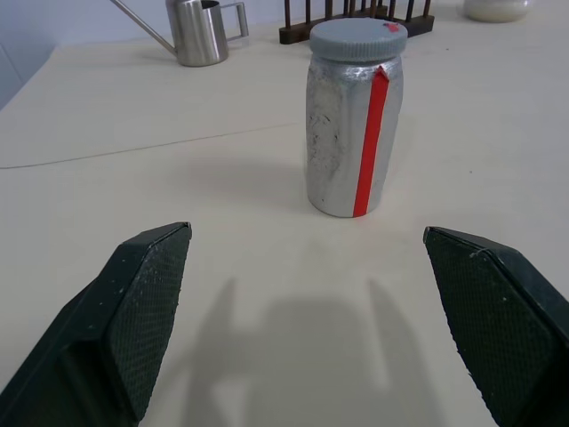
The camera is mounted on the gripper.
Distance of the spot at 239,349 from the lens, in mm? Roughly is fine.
155mm

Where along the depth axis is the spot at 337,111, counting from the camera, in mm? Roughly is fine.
178mm

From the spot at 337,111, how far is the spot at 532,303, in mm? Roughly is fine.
136mm

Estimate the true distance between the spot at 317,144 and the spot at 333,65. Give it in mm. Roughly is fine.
43mm

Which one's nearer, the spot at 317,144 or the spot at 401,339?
the spot at 401,339

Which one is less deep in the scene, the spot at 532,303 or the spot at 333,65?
the spot at 532,303

